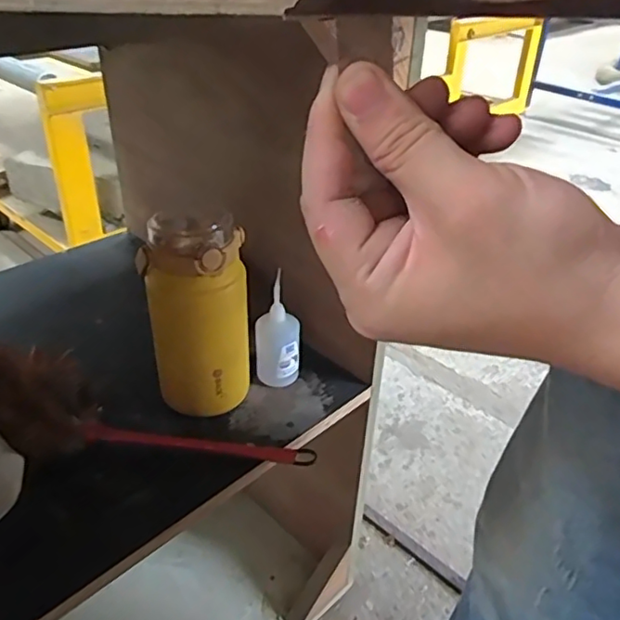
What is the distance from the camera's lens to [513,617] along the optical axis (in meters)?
0.51

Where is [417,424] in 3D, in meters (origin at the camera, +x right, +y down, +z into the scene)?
(0.232, 0.248, 1.273)

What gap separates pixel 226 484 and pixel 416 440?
2.418 feet

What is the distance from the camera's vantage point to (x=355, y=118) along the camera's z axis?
0.589ft

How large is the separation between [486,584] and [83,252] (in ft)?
2.42

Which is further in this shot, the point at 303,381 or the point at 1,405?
the point at 303,381

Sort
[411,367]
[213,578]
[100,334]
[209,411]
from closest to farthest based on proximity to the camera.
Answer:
[209,411]
[100,334]
[213,578]
[411,367]

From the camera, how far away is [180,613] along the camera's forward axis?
88.4 cm

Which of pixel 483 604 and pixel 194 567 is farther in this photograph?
pixel 194 567

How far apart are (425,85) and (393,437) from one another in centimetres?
110.7

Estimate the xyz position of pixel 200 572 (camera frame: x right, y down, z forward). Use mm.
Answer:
(-173, 416, 933)

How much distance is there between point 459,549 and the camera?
1016mm

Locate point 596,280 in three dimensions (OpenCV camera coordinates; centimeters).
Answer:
(7.9, -0.8, 16.2)

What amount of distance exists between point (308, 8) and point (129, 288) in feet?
2.40

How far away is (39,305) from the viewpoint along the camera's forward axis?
2.636ft

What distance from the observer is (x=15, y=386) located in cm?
57.1

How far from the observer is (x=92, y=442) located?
1.919ft

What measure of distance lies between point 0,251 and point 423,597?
1615mm

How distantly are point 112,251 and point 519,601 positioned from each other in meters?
0.75

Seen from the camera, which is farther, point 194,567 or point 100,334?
point 194,567

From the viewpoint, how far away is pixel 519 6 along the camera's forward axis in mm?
178

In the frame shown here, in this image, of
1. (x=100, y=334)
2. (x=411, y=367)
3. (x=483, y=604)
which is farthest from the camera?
(x=411, y=367)

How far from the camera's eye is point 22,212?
1.69 m
